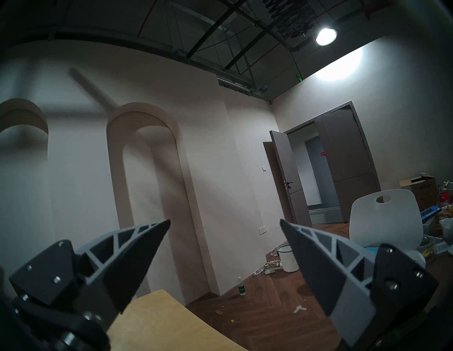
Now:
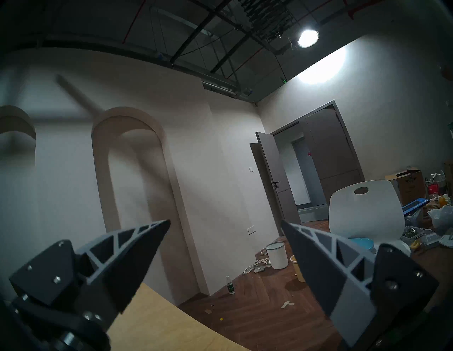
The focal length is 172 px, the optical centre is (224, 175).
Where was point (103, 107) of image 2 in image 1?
[119, 102]
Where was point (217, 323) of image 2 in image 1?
[228, 325]
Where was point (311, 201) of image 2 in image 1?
[322, 202]
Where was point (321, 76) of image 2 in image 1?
[339, 76]
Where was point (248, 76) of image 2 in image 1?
[262, 72]
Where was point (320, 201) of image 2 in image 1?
[331, 203]
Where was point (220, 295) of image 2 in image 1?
[230, 295]
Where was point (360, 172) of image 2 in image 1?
[375, 176]
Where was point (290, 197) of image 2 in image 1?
[302, 198]
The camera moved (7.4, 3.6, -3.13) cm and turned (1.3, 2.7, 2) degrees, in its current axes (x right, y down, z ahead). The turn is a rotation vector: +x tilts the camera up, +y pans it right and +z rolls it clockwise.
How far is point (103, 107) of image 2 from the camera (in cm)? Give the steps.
Match in image 1: (119, 102)
Lens distortion: too large to triangulate
Estimated depth ~ 158.0 cm
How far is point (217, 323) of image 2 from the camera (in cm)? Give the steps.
Match in image 1: (228, 325)
Lens distortion: too large to triangulate
Estimated depth ~ 121.4 cm
